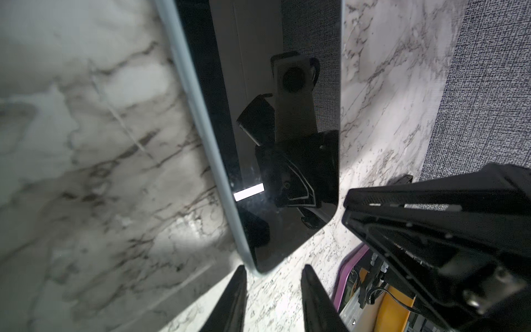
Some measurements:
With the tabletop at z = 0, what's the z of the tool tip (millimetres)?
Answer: 18
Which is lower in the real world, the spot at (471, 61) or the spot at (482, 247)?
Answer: spot at (471, 61)
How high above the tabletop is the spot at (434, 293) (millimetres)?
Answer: 77
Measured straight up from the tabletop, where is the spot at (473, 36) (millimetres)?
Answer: 15
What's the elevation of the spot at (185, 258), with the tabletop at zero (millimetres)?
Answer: 0
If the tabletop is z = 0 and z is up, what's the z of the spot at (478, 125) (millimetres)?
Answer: 71
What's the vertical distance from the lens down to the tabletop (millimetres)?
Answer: 70
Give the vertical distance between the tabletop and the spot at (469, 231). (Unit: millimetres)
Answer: 79
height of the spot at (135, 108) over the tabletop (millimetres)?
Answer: 0
